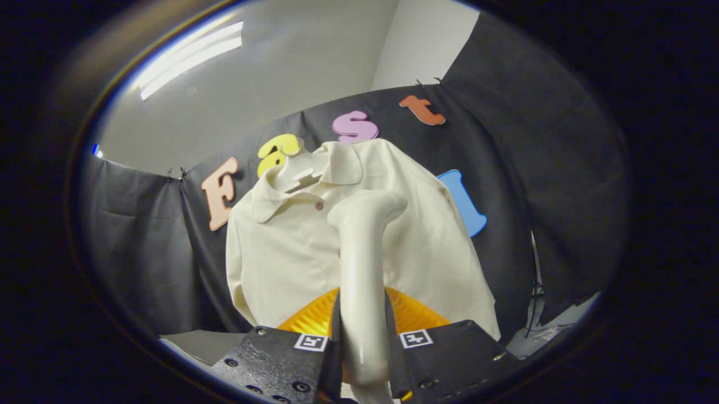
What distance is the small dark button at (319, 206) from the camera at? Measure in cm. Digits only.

29.9

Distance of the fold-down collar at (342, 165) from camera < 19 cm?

No

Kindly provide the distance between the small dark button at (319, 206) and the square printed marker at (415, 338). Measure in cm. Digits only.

26.7

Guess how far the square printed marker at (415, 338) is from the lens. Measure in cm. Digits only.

6.0

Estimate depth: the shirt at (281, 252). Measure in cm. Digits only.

27.0

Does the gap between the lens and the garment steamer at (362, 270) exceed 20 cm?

No

